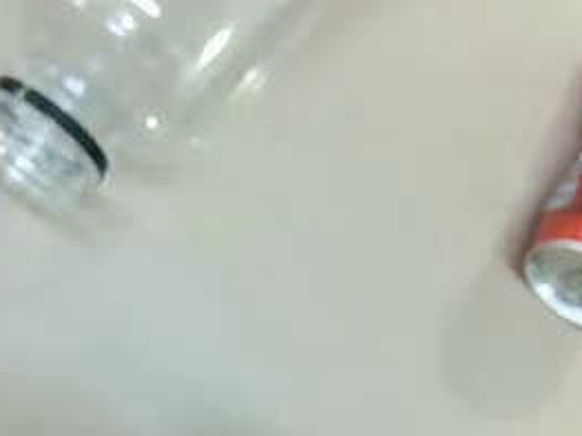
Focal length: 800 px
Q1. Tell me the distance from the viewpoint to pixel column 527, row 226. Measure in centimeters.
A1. about 29.6 cm

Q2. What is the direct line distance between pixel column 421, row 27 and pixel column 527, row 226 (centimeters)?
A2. about 8.4 cm

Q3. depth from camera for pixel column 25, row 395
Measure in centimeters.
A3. about 23.2 cm

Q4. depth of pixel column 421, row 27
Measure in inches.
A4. about 11.9 in

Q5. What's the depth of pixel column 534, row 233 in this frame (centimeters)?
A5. about 29.6 cm

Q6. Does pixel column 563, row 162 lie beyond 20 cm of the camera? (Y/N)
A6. Y

